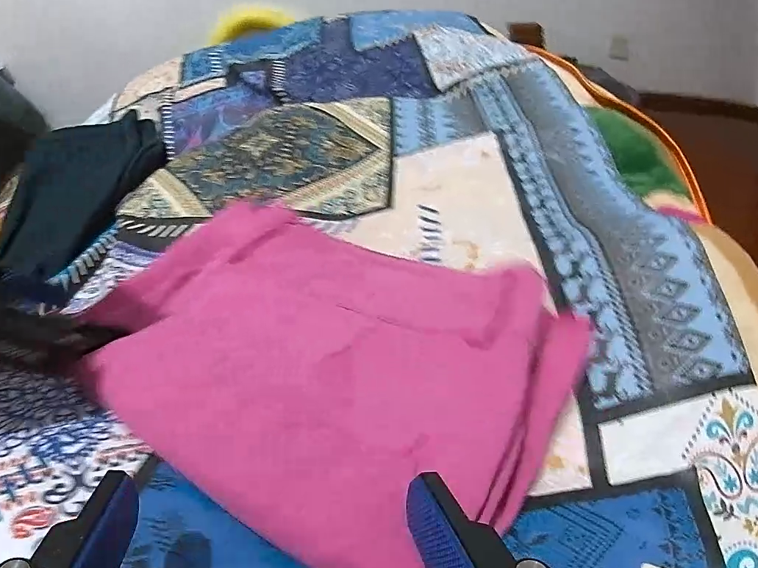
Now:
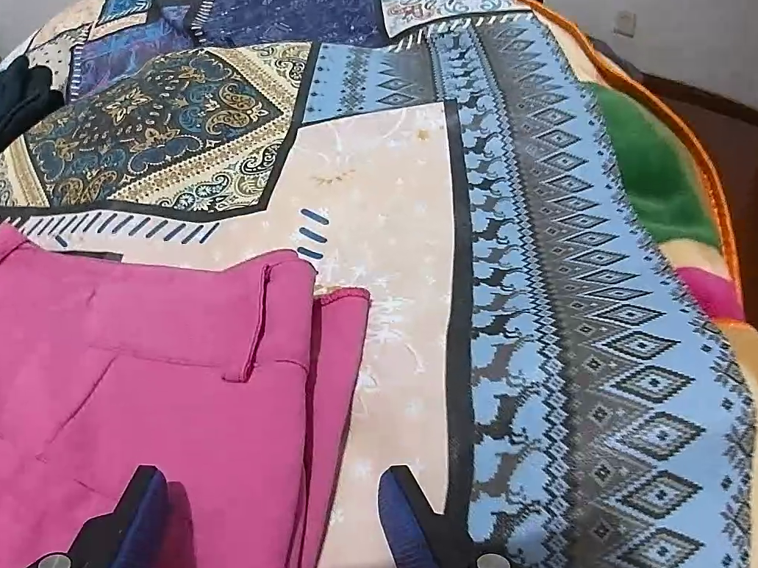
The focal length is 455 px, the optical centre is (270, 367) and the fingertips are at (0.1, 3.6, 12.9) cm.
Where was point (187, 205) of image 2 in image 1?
[328, 210]
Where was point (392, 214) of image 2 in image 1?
[479, 204]
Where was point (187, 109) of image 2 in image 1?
[310, 147]
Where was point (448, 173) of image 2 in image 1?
[507, 176]
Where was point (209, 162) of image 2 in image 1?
[336, 182]
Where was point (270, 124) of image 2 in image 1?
[374, 157]
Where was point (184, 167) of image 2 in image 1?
[319, 186]
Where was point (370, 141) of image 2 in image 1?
[450, 162]
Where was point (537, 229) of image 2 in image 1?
[569, 202]
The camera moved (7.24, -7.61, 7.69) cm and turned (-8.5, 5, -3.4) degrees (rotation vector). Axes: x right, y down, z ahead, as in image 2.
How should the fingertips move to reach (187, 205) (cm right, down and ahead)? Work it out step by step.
Match in image 1: (328, 210)
Lens distortion: too large to triangulate
Depth ≈ 23.8 cm
Right of the camera ≈ -4.6 cm
Down from the camera ≈ -9.0 cm
From the fingertips = (right, down, depth) − fingertips = (-4.6, -9.0, 23.8) − (0.1, 3.6, 12.9) = (-4.7, -12.6, 10.9) cm
Between the fingers? no
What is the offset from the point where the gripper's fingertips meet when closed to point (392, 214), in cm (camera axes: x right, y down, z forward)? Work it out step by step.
Match in image 1: (479, 204)
Lens distortion: too large to triangulate
Depth ≈ 18.8 cm
Right of the camera ≈ 5.4 cm
Down from the camera ≈ -6.8 cm
From the fingertips = (right, down, depth) − fingertips = (5.4, -6.8, 18.8) − (0.1, 3.6, 12.9) = (5.3, -10.4, 5.9) cm
Between the fingers? no
